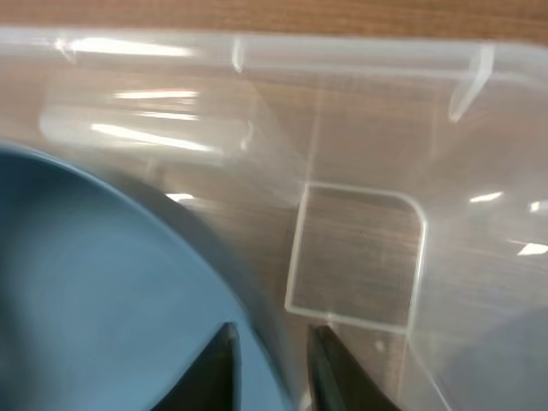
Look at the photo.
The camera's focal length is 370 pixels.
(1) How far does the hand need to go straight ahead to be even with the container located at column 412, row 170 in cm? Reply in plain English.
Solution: The approach depth from the fingertips to the container is about 13.0 cm.
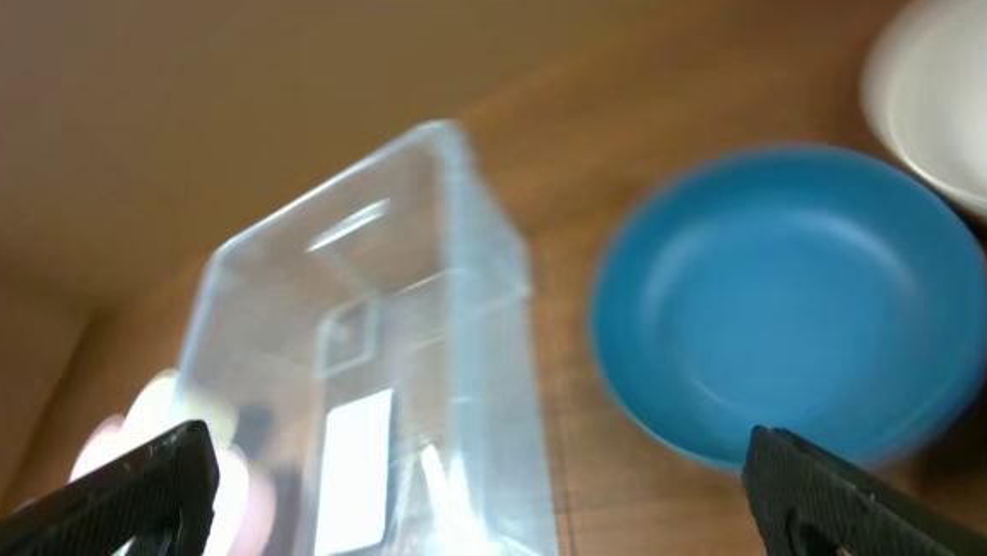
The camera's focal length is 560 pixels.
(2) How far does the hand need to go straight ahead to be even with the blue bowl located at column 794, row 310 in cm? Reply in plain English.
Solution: The approach depth from the fingertips to the blue bowl located at column 794, row 310 is about 22.0 cm.
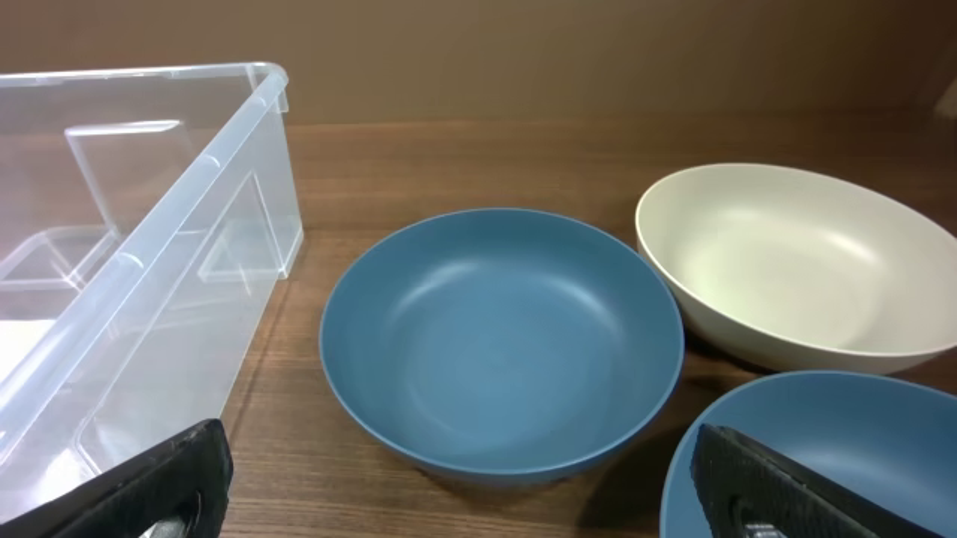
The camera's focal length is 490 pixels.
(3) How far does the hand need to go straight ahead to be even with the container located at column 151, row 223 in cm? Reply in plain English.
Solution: The approach depth from the fingertips to the container located at column 151, row 223 is about 11.7 cm.
